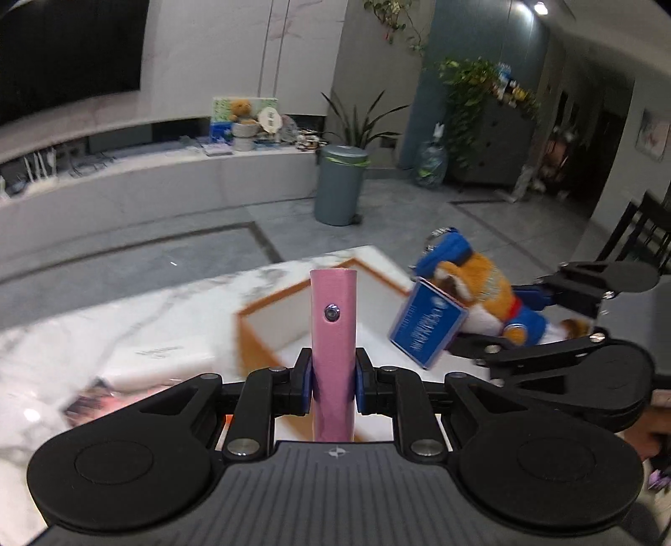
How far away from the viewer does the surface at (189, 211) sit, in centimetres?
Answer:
Roughly 156.7 cm
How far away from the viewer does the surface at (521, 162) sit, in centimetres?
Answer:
Roughly 290.3 cm
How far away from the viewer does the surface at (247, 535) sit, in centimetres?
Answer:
Roughly 3.9 cm
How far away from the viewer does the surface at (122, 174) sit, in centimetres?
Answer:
Roughly 123.2 cm
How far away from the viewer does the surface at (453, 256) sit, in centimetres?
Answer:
Roughly 18.4 cm
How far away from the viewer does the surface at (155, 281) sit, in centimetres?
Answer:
Roughly 111.9 cm
